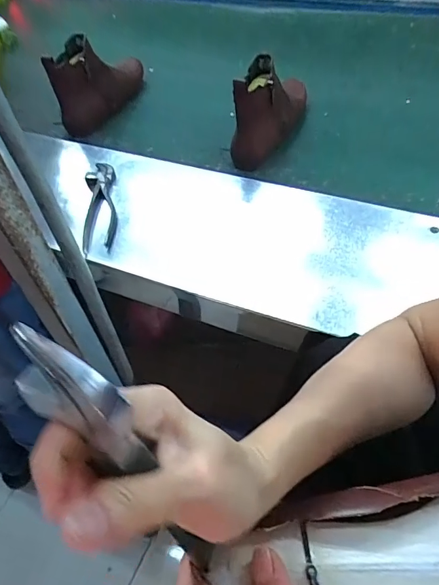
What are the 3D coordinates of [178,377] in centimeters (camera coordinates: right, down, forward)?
(-6.5, 13.6, 69.4)

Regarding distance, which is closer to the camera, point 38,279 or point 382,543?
point 382,543

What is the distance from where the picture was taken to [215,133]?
34.07 inches

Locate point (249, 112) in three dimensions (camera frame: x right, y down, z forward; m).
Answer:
(0.046, -0.273, 0.660)

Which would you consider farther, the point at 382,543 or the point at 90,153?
the point at 90,153

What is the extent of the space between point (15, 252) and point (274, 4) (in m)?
1.074

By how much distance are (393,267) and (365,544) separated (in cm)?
38.5

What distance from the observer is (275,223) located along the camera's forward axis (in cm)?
70.7

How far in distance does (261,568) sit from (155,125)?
0.834 meters

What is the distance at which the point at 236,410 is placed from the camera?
27.66 inches

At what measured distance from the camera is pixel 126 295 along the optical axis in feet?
2.014

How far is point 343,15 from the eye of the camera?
1.051 meters

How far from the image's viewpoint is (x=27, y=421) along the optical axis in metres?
0.849

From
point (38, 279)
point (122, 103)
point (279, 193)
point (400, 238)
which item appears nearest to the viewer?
point (38, 279)

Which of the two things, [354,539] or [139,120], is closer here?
[354,539]

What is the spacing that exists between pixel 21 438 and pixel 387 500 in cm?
80.6

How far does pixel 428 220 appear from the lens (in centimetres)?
57.7

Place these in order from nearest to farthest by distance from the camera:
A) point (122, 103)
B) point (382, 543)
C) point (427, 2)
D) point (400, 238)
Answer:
1. point (382, 543)
2. point (400, 238)
3. point (122, 103)
4. point (427, 2)

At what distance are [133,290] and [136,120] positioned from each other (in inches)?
18.40

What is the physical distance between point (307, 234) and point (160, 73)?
1.797 ft

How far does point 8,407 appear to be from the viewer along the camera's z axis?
81.7cm

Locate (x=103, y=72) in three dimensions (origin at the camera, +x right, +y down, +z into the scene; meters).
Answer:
(-0.219, -0.415, 0.819)

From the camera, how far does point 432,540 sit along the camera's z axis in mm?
245
